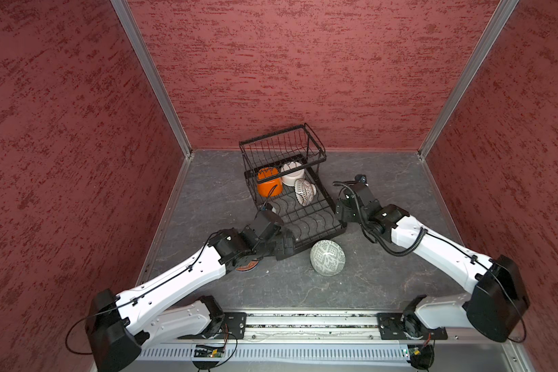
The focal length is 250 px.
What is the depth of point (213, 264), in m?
0.486
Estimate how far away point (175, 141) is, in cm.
117.8
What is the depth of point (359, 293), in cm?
81.9
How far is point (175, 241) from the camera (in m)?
0.924
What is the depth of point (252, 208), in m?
1.023
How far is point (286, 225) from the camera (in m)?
0.960
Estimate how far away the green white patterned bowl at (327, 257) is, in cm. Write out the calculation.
Edge pixels: (315, 269), (339, 245)
True size: about 11.8 cm
Size in the image = sqrt((339 - 315)^2 + (269 - 245)^2) = 34 px
Distance = focal length * true size / size in the image = 250 * 11.8 / 34 = 86.8 cm
